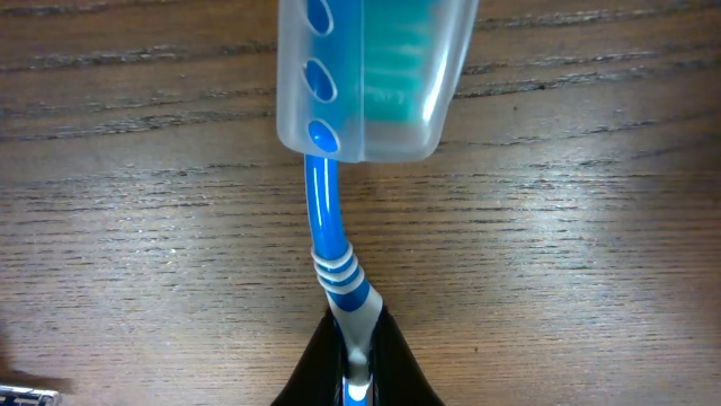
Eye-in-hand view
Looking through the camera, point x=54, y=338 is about 97mm away.
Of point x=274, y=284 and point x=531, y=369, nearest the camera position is point x=274, y=284.
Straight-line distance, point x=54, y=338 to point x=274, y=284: 65mm.
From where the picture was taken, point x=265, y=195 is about 73mm away.
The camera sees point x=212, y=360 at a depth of 104mm.
